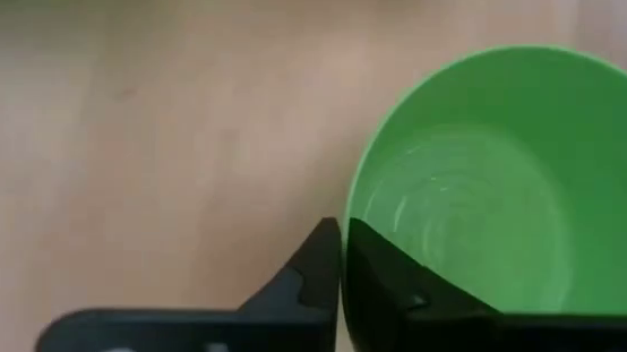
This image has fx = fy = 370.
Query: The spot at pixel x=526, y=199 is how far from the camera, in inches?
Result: 5.8 inches.
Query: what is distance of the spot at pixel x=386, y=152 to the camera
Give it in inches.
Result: 5.3 inches.
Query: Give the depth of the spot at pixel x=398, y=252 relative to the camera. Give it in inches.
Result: 3.3 inches.
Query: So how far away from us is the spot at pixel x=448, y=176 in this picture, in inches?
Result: 5.6 inches.
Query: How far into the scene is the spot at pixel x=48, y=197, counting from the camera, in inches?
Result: 4.6 inches.
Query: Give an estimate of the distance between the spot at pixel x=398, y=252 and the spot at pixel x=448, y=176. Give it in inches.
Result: 2.8 inches.
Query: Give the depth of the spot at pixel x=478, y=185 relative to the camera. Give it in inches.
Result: 5.7 inches.
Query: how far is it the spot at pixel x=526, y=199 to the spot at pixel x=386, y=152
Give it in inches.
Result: 2.5 inches.
